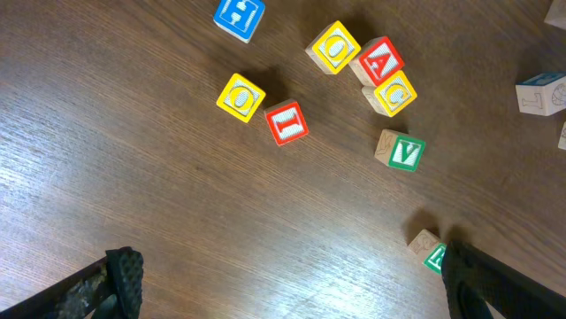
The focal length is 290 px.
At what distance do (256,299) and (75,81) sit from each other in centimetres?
28.4

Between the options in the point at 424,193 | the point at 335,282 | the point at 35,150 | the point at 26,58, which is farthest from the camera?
the point at 335,282

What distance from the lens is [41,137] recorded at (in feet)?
0.837

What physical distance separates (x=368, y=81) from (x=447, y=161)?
134mm

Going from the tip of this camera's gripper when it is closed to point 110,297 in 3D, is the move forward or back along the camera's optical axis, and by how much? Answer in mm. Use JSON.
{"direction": "back", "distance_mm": 22}

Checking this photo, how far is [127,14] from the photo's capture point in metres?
0.235

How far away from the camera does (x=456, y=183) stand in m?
0.315

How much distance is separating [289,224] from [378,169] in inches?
4.34

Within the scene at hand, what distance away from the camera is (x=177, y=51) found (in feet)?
0.811

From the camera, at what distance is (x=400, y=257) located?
335mm

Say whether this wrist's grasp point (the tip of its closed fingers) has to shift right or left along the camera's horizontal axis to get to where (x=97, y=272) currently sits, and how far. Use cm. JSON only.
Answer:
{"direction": "left", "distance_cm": 4.7}

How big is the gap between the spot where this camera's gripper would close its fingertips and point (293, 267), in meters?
0.244

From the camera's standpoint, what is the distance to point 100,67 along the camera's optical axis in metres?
0.244

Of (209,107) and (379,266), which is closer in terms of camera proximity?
(209,107)

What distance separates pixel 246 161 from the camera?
0.282m

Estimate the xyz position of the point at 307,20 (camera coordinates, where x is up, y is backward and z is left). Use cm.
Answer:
(12.2, -25.1, -2.1)

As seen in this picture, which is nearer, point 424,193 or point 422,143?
point 422,143

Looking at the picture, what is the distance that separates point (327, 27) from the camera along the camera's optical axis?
0.829 ft

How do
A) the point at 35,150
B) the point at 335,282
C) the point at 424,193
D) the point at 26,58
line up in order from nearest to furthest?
the point at 26,58
the point at 35,150
the point at 424,193
the point at 335,282

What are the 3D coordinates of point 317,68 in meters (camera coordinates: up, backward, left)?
(0.084, -0.264, -0.031)

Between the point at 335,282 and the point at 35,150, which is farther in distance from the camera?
the point at 335,282

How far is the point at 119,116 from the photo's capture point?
0.258 metres

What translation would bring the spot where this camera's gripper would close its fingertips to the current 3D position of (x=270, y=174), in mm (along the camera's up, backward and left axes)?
(20, -193, 13)

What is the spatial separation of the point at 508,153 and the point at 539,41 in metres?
0.114

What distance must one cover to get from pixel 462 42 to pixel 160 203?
1.089ft

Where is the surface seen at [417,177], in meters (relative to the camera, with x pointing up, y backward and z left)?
(-0.019, -0.307, -0.144)

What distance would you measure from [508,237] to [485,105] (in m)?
0.171
